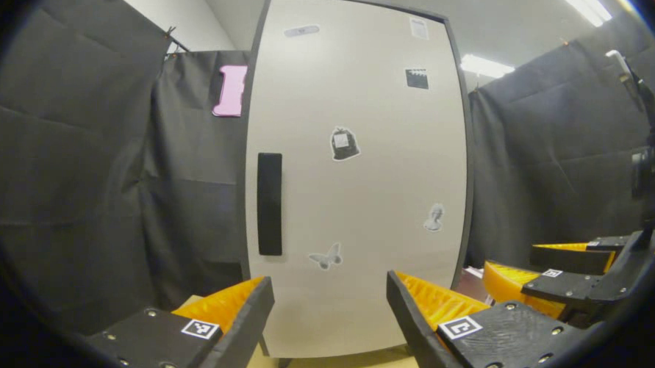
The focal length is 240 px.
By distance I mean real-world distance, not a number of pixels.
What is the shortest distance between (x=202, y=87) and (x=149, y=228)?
0.883 meters

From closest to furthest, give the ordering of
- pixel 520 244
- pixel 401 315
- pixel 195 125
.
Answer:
pixel 401 315
pixel 520 244
pixel 195 125

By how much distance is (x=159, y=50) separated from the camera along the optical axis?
914 millimetres

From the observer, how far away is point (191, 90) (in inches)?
40.96

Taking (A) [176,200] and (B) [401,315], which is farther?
(A) [176,200]

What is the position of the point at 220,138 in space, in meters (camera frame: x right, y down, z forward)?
(-0.534, -0.243, 1.059)

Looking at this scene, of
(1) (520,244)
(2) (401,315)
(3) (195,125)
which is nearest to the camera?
(2) (401,315)

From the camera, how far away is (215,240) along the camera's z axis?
847 millimetres

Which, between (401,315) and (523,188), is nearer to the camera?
(401,315)

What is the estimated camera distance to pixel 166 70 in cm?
100.4

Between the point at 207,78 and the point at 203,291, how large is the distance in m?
1.229

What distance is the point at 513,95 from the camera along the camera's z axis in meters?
0.803

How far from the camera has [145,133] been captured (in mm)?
847

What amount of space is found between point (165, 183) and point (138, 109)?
1.565 ft

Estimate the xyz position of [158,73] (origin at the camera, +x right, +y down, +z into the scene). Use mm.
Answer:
(-1015, -699, 973)

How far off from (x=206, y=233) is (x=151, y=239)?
0.261 m

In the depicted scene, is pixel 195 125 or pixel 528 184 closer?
pixel 528 184

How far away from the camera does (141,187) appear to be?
0.790m

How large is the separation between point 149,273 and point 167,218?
0.313 m

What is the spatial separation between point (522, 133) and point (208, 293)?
1.544 metres

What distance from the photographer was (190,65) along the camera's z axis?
104.6 cm

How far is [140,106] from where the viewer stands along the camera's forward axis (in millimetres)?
838

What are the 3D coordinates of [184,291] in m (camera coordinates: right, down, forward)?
(-0.584, 0.530, 0.753)
